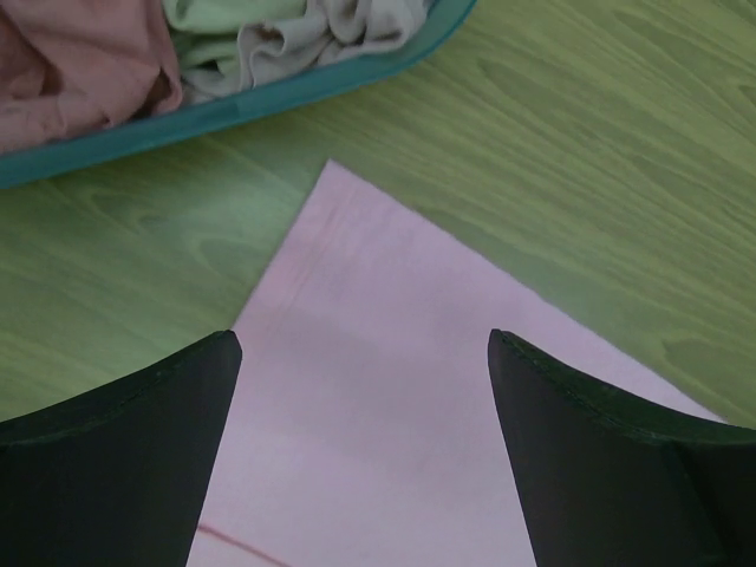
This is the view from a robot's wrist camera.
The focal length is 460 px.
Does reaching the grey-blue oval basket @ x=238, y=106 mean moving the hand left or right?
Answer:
left
